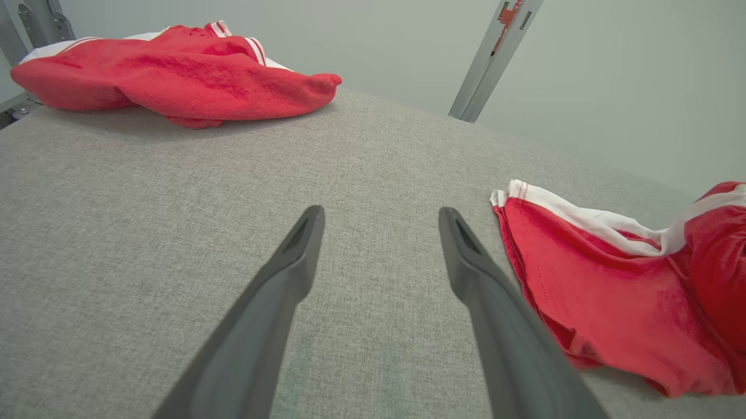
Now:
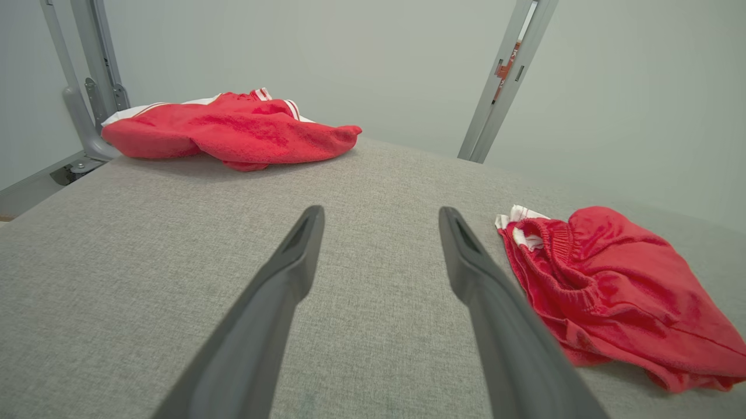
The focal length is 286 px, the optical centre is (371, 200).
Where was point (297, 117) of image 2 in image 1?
[262, 60]
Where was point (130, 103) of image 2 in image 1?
[74, 37]
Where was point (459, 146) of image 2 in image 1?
[452, 101]
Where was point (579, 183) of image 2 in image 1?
[572, 147]
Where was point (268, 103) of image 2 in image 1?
[225, 40]
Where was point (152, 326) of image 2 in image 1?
[69, 337]
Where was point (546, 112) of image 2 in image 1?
[549, 68]
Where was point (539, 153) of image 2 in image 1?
[535, 113]
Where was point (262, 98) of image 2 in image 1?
[219, 33]
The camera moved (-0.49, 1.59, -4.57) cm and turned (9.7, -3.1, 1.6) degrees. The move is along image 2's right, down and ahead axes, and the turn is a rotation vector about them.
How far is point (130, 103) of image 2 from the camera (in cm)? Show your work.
In image 1: (74, 37)
Lens distortion: too large to triangulate
Depth by eye ≈ 80.5 cm
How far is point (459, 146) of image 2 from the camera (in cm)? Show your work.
In image 1: (452, 101)
Lens distortion: small
Without the rotation = (452, 101) rotated by (-9.7, 3.1, -1.6) degrees = (463, 149)
Parallax in x = 463 − 459 = 4 px, too small to triangulate
Depth by eye ≈ 76.6 cm
